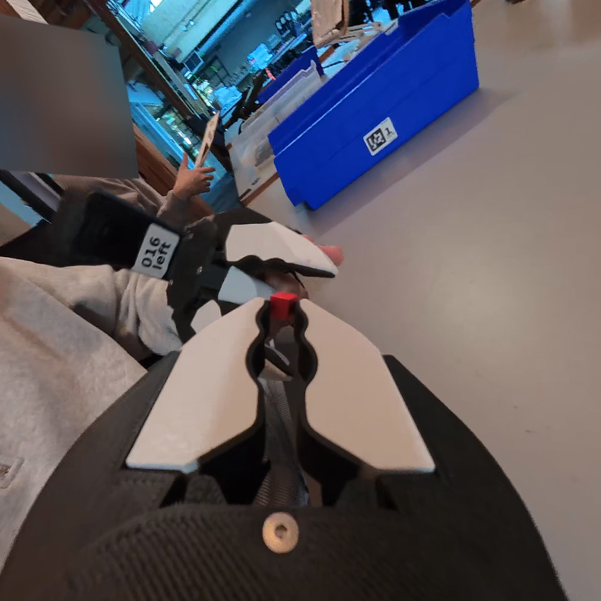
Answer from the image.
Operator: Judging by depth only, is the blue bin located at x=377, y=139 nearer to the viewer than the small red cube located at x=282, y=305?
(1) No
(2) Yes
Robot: (1) No
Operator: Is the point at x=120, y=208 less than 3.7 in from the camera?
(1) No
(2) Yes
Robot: (1) No
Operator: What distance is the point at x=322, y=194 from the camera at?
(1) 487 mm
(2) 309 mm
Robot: (1) 487 mm
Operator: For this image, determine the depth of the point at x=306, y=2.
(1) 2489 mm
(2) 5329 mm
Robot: (2) 5329 mm
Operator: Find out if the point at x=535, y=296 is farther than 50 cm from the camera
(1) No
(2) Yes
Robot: (1) No
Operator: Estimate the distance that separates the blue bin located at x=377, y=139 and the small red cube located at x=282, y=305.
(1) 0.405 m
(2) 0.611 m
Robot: (1) 0.405 m
